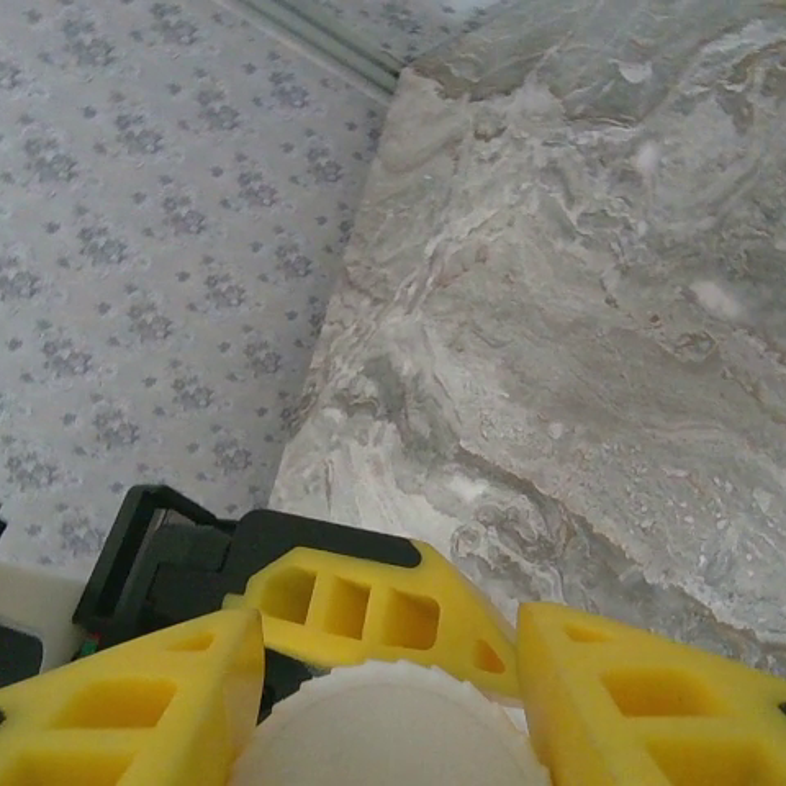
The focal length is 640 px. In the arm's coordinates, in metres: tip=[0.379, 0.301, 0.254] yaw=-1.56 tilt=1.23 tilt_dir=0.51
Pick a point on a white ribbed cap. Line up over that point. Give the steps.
White ribbed cap: at (374, 724)
Spot straight below the gripper: right of the picture
Error right in the picture ≈ 0.011 m, after correcting for the viewing angle (in raw pixels, the point is left of the landing spot)
Error up in the picture ≈ -0.013 m
Picture right, in the arm's axes = (cos(yaw), sin(yaw)) = (cos(-1.56), sin(-1.56)) = (0.011, -1.000)
Picture up, in the arm's axes = (-sin(yaw), cos(yaw)) = (1.000, 0.011)
Move = error right · picture right + error up · picture up = 0.011 · (0.011, -1.000) + (-0.013) · (1.000, 0.011) = (-0.013, -0.011) m
Target = tip + move = (0.379, 0.301) + (-0.013, -0.011) = (0.366, 0.290) m
Distance to move = √((-0.013)² + (-0.011)²) = 0.017 m
Lined up already (within 0.02 m)? 0.017 < 0.02, so yes
